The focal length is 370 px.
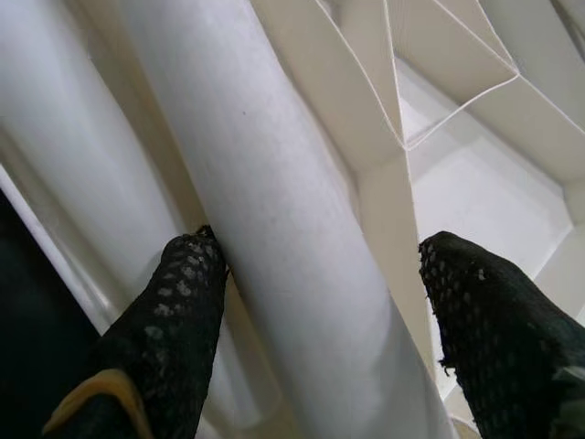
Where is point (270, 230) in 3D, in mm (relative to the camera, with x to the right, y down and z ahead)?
(-6, 4, 87)

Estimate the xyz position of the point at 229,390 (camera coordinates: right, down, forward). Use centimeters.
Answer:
(-1.9, 4.9, 10.2)

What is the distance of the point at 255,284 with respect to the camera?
8.9 cm

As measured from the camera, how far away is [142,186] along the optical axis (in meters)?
0.099

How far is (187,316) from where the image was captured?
67mm

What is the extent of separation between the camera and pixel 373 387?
8.3cm

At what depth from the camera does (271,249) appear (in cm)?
8.7

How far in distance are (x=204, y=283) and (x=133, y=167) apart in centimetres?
4.1

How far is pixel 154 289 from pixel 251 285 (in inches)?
1.02

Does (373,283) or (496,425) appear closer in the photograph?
(496,425)

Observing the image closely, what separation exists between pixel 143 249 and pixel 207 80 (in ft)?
0.157

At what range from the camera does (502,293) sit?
0.217 ft

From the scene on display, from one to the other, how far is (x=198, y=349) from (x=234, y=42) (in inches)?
2.85

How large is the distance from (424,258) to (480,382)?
0.034 metres

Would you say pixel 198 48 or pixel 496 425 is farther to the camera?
pixel 198 48

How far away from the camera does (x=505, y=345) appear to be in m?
0.064

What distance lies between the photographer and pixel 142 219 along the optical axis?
0.100 m

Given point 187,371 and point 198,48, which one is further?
point 198,48

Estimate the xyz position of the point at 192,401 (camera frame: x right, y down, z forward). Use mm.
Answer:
(-19, 34, 67)

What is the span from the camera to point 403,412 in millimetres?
84
